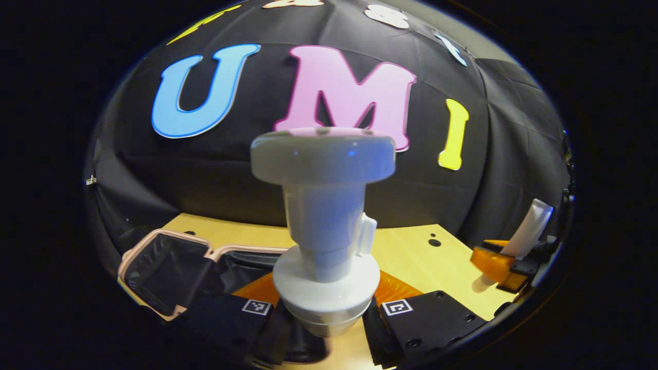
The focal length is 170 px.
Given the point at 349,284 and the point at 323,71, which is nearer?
the point at 349,284

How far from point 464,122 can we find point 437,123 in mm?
183

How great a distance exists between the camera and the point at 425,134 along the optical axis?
426mm

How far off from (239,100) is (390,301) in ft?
1.470

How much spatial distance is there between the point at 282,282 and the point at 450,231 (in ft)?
3.075

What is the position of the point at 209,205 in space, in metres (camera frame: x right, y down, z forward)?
(-0.383, 0.059, 0.413)

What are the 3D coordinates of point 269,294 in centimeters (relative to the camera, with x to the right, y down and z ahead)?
(-4.0, 7.6, 7.9)

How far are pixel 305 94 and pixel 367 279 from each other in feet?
1.277

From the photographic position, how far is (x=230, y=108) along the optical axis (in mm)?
289

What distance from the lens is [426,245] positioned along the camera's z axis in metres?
0.494

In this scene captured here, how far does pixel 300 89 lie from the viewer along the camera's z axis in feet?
1.009

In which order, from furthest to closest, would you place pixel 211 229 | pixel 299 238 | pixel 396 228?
pixel 396 228 → pixel 211 229 → pixel 299 238

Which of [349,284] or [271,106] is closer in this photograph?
[349,284]

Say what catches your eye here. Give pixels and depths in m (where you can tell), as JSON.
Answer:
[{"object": "light wooden table", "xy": [411, 257], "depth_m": 0.434}, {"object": "tube", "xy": [529, 228]}, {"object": "pink suitcase", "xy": [154, 257]}, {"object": "white pump bottle", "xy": [324, 226], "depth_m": 0.053}]

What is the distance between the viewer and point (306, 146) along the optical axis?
0.041 meters

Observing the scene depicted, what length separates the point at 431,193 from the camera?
1.756ft

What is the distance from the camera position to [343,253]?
62 millimetres

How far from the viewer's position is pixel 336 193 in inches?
1.89
